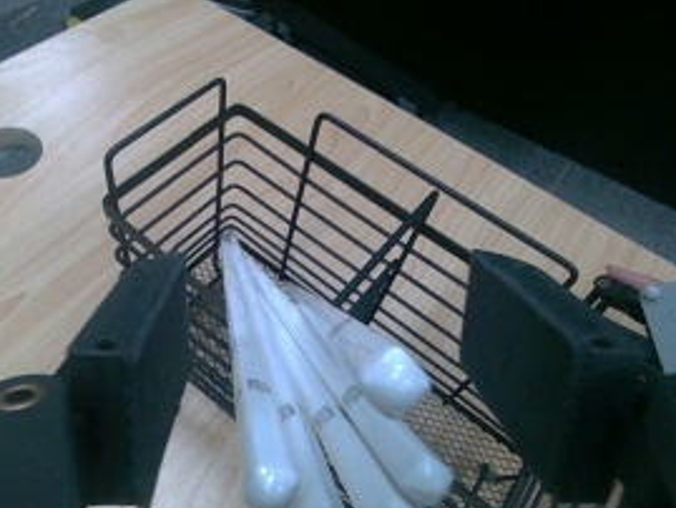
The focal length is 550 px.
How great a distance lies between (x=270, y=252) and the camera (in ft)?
1.134

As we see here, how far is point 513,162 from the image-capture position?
146.8cm

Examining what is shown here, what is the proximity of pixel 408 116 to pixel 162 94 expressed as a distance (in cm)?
20.3

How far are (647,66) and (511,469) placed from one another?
1.090 metres

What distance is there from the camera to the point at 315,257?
36.1cm

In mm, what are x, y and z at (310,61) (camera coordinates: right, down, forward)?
(-26, -170, 485)

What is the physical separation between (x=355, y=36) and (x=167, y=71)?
105.3cm

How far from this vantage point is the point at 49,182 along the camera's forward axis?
35.0 centimetres

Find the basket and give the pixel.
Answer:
(242, 164)

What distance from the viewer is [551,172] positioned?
1.472 metres

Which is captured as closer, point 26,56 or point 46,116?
point 46,116

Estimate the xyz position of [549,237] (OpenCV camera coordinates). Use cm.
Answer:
(15.1, -1.2, 41.5)

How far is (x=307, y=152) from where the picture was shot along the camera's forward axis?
0.749 ft

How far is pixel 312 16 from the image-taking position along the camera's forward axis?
4.659ft

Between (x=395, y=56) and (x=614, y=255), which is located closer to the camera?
(x=614, y=255)

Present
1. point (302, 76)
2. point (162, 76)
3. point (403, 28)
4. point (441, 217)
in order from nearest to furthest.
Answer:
point (441, 217) < point (162, 76) < point (302, 76) < point (403, 28)

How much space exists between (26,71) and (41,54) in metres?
0.026

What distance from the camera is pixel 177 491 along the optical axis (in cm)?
26.0
